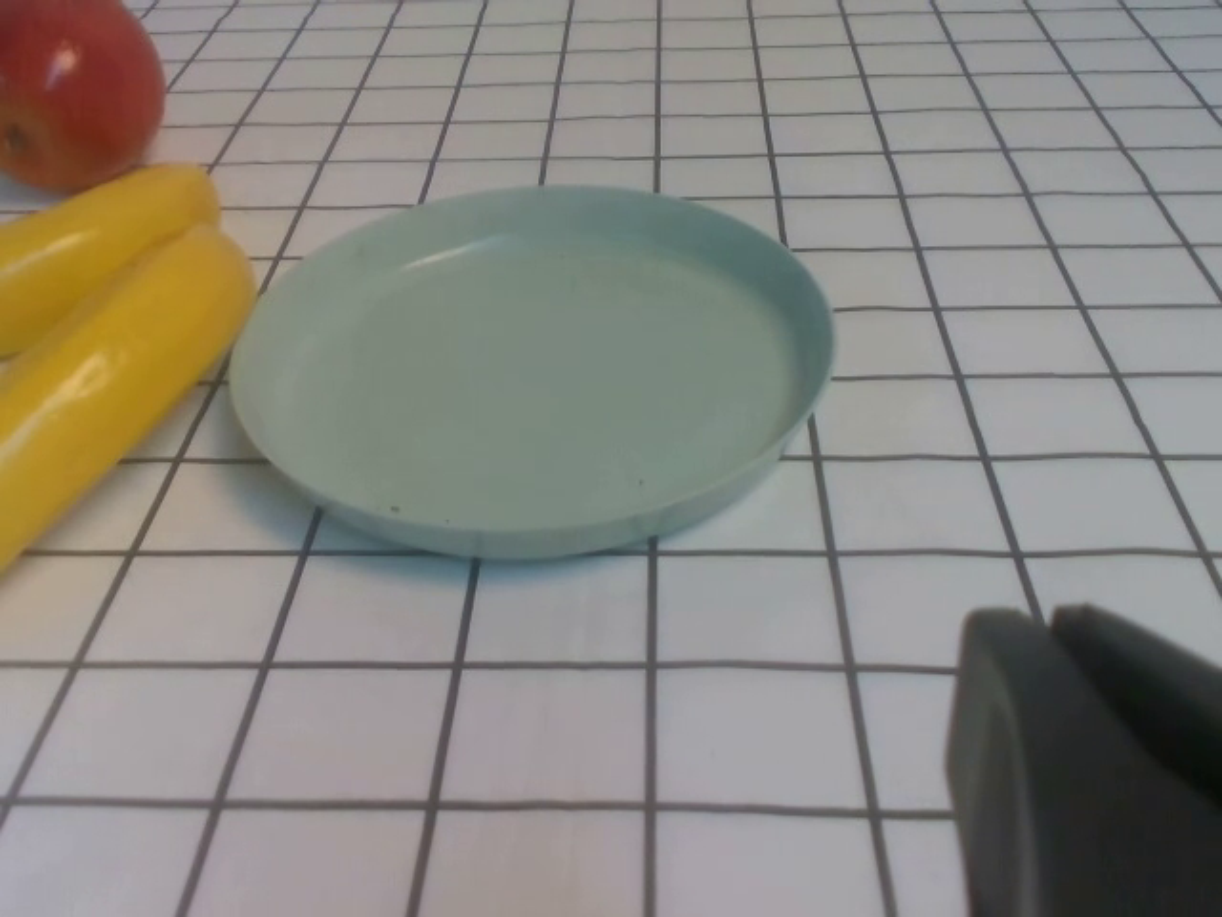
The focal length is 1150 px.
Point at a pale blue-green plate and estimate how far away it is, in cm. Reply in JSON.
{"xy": [533, 363], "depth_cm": 39.3}
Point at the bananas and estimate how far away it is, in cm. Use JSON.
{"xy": [96, 325], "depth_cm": 33.7}
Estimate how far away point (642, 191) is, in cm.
44.6
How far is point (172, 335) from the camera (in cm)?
35.3
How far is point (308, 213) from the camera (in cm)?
49.0
